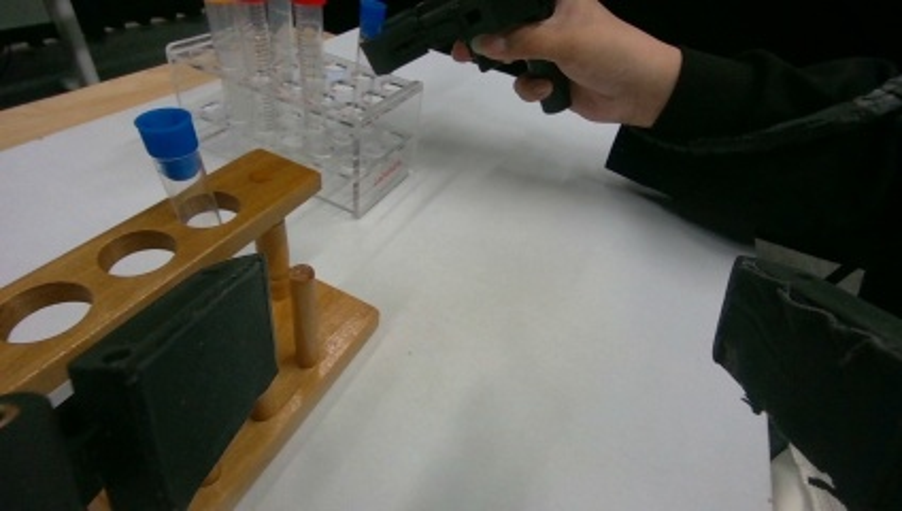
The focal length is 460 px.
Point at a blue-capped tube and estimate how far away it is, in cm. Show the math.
Pixel: (164, 124)
Opposite edges: (157, 109), (211, 227)
Size in pixels = √((211 − 157)² + (227 − 109)²) = 130 px
Physical size ≈ 4.3 cm
Depth = focal length × physical size / size in pixels = 460 × 4.3 / 130 = 15.2 cm
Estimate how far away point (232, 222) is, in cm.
16.9
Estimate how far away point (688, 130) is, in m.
0.324
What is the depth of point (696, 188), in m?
0.348
